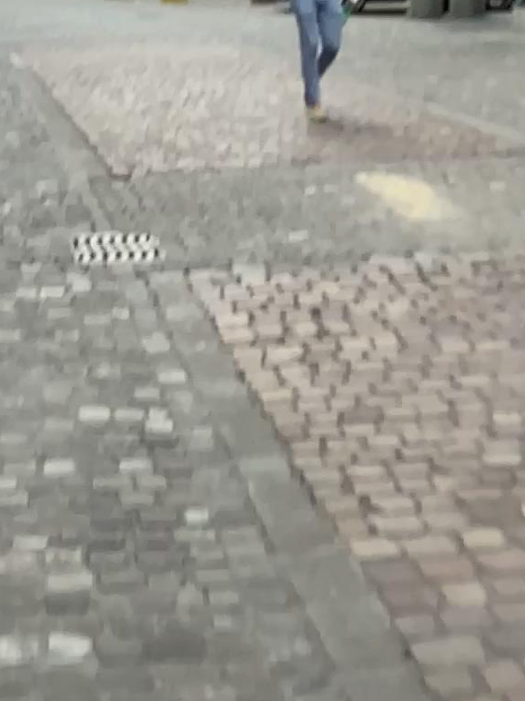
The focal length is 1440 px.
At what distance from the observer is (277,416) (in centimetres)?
401

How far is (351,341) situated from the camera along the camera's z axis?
14.7 feet

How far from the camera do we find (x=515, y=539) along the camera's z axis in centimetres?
325

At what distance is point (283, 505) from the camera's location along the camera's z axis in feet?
11.4
